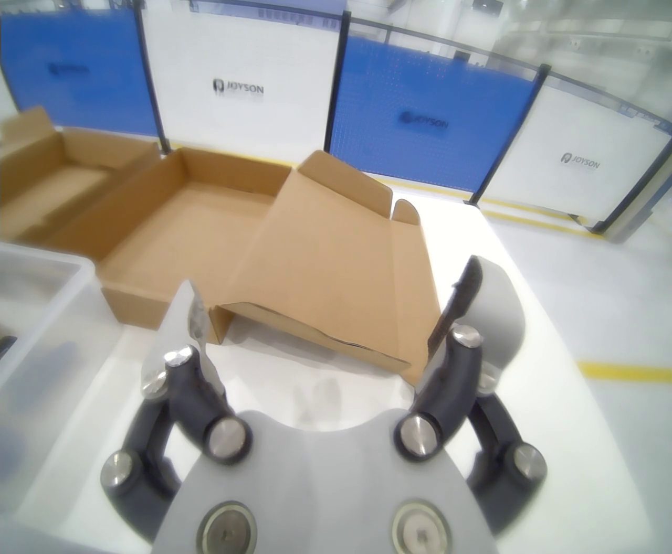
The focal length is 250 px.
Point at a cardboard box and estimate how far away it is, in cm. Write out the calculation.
Location: (304, 251)
Edge pixels: (88, 208), (432, 281)
Size in pixels = √((432 - 88)² + (281 - 208)²) = 352 px
Physical size ≈ 48.7 cm
Depth = focal length · physical size / size in pixels = 250 · 48.7 / 352 = 34.6 cm
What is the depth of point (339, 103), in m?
2.00
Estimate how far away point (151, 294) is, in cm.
23.2
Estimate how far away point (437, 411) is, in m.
0.07
